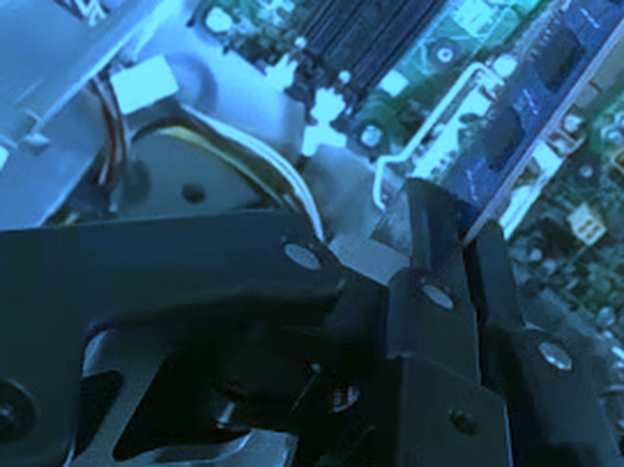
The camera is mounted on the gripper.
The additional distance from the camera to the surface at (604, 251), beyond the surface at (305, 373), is 26.5 centimetres.
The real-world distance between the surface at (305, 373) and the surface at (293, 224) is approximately 2.0 centimetres.
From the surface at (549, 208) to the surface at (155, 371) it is 29.3 centimetres.
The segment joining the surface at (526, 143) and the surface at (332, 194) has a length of 24.3 centimetres.
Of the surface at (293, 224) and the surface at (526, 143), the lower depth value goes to the surface at (293, 224).
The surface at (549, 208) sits 36.8 centimetres from the camera.
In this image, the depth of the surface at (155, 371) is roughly 9.9 centimetres.
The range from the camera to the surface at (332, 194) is 38.6 centimetres.
